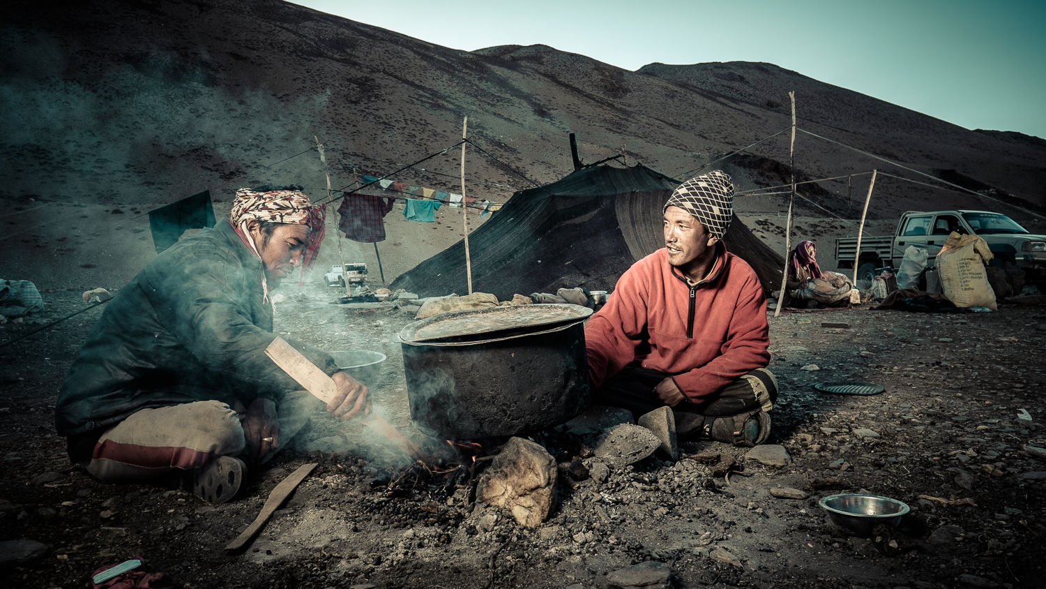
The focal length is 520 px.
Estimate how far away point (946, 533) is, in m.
1.914
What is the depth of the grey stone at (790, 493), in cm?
231.8
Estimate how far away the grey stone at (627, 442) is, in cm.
254.7
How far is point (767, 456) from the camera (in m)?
2.691
